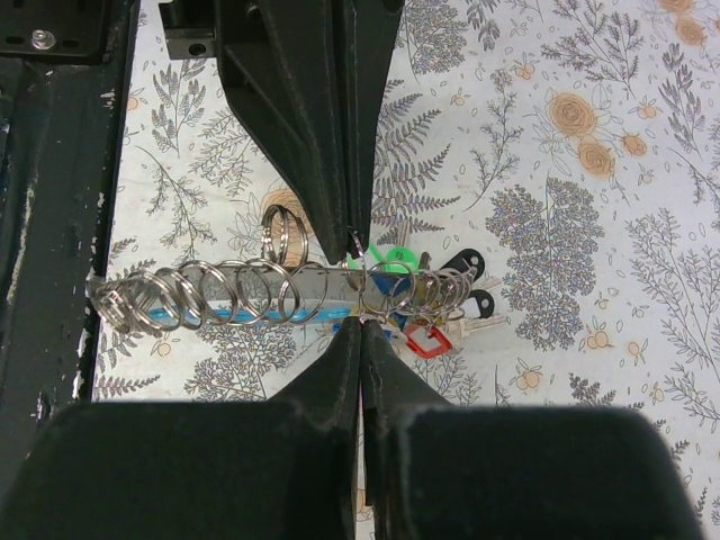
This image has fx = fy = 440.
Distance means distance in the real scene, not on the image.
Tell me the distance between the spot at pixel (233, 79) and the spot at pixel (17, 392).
219 millimetres.
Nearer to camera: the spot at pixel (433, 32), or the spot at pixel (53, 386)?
The spot at pixel (53, 386).
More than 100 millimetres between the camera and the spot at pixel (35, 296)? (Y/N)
Y.
